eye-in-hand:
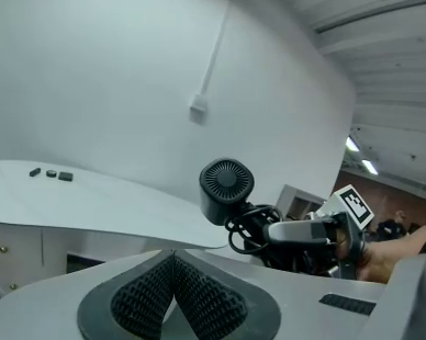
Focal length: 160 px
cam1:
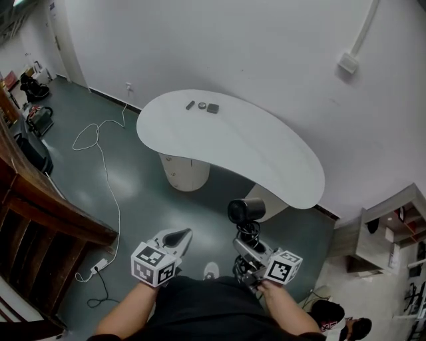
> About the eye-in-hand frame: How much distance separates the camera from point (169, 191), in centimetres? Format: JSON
{"answer_cm": 105.0}
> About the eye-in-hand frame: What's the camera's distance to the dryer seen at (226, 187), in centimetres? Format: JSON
{"answer_cm": 22.1}
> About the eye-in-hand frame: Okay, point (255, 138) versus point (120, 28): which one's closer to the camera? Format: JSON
{"answer": "point (120, 28)"}
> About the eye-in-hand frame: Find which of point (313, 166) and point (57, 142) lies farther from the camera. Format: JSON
{"answer": "point (313, 166)"}
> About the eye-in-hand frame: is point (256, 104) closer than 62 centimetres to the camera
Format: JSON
{"answer": false}
